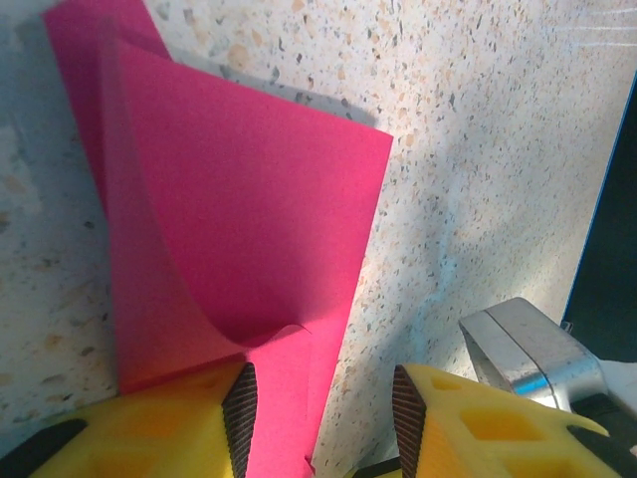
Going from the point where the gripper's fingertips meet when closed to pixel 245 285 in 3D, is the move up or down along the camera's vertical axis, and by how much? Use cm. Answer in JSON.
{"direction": "up", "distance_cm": 2.4}

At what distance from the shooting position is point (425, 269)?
0.509ft

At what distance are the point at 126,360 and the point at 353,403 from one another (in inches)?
3.70

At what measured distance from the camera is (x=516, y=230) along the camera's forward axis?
233mm

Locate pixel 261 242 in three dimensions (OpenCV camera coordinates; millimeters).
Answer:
(-13, 1, 86)

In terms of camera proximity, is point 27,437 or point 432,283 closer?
point 27,437

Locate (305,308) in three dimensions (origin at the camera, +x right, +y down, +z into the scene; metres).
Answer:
(-0.004, 0.019, 0.104)

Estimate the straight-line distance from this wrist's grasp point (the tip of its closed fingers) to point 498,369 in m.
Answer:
0.049

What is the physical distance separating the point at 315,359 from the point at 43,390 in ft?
0.224

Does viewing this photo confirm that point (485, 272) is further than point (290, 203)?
Yes

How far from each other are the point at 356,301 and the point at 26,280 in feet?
0.291

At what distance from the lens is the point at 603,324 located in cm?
53.4

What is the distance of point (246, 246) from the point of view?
0.274 feet

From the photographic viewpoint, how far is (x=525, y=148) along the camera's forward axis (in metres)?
0.205

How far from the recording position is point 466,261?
0.607ft

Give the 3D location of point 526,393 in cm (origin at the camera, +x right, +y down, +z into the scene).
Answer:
(5.3, 3.9, 9.8)

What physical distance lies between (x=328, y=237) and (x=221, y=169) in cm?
3.8

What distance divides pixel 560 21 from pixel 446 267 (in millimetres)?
139

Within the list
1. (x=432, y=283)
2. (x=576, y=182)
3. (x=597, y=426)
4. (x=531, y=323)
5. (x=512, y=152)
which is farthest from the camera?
(x=576, y=182)

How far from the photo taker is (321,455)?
0.136 m

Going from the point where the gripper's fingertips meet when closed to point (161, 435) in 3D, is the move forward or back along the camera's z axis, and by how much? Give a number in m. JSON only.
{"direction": "back", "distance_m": 0.034}

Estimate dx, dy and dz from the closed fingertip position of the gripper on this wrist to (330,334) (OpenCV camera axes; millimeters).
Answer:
(2, -6, 23)

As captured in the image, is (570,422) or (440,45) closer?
(570,422)

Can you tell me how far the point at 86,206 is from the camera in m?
0.060

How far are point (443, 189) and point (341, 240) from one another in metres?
0.060

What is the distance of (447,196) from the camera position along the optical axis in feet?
0.497

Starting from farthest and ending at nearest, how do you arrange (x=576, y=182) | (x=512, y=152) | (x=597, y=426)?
1. (x=576, y=182)
2. (x=512, y=152)
3. (x=597, y=426)
